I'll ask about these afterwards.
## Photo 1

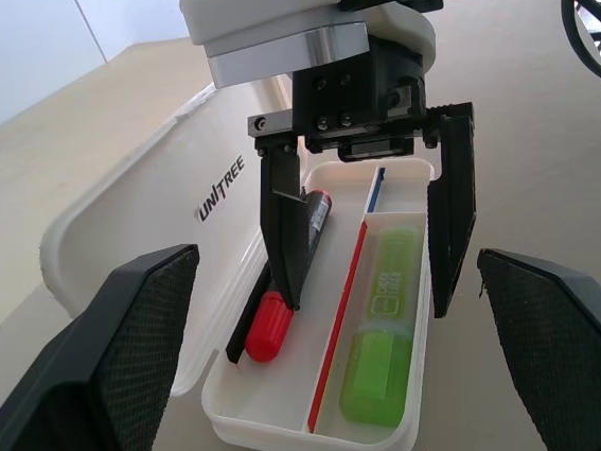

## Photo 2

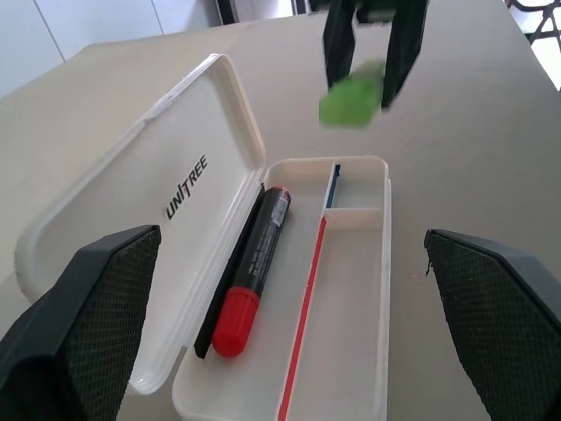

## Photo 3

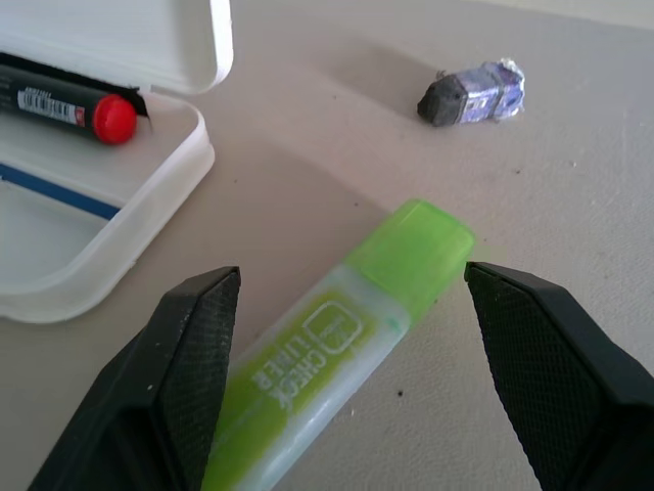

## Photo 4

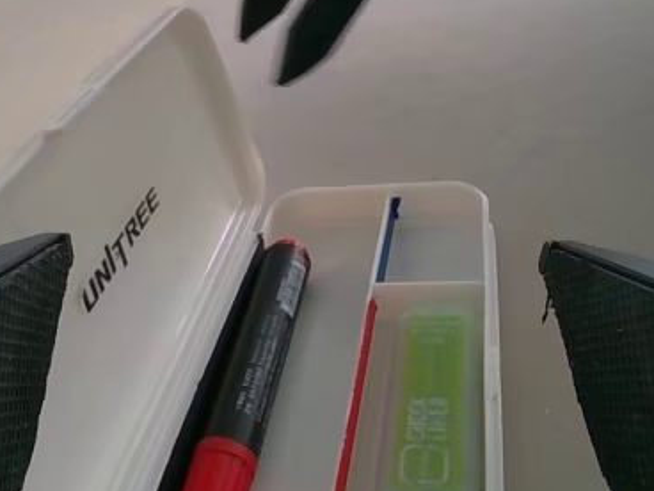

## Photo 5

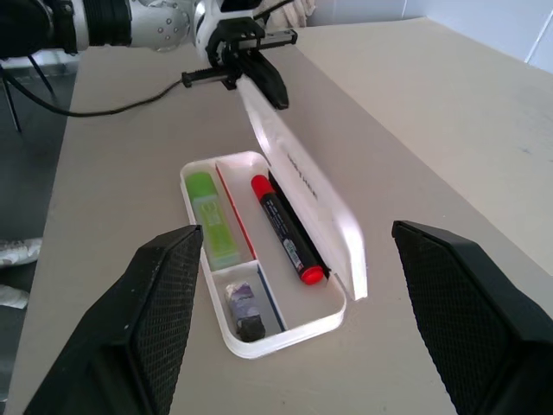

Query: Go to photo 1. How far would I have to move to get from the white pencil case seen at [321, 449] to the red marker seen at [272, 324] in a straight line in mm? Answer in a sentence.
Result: The straight-line distance between the white pencil case seen at [321, 449] and the red marker seen at [272, 324] is 62 millimetres.
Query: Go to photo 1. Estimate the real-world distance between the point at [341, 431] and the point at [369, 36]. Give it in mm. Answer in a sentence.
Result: The straight-line distance between the point at [341, 431] and the point at [369, 36] is 141 millimetres.
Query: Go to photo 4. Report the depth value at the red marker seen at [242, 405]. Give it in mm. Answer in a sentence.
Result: The z-distance from the camera to the red marker seen at [242, 405] is 199 millimetres.
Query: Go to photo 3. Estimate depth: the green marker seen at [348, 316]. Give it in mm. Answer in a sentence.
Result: Relative to the camera, the green marker seen at [348, 316] sits at a depth of 101 millimetres.
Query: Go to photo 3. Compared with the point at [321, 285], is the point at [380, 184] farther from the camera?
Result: Yep.
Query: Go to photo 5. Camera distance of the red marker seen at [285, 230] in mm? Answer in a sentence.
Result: Measured from the camera, the red marker seen at [285, 230] is 276 millimetres away.
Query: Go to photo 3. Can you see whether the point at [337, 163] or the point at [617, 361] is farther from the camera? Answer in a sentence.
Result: For the point at [337, 163] versus the point at [617, 361], the deeper object is the point at [337, 163].
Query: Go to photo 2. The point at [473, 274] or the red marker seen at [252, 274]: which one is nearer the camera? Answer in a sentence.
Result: Looking at the point at [473, 274] and the red marker seen at [252, 274], what sits nearer the lens is the point at [473, 274].
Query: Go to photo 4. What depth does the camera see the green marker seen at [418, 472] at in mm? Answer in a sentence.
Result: The range from the camera to the green marker seen at [418, 472] is 182 millimetres.
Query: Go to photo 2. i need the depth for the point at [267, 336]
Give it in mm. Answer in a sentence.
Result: The point at [267, 336] lies at roughly 189 millimetres from the camera.
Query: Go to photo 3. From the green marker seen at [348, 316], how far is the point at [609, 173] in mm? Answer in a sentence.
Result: The 3D distance between the green marker seen at [348, 316] and the point at [609, 173] comes to 132 millimetres.
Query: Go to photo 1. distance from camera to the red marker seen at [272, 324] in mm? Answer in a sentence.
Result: The estimated depth of the red marker seen at [272, 324] from the camera is 193 millimetres.
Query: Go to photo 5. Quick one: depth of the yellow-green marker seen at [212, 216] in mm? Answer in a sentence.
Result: The yellow-green marker seen at [212, 216] is at a depth of 295 millimetres.
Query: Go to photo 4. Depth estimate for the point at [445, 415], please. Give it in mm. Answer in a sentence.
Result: Along the camera's viewing axis, the point at [445, 415] is 195 millimetres out.
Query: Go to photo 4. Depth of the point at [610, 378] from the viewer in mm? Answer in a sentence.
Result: The z-distance from the camera to the point at [610, 378] is 88 millimetres.
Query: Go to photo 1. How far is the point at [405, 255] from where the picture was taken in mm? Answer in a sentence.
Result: In camera coordinates, the point at [405, 255] has a depth of 215 millimetres.
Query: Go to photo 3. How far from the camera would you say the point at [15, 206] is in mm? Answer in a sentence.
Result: From the lens, the point at [15, 206] is about 137 millimetres away.
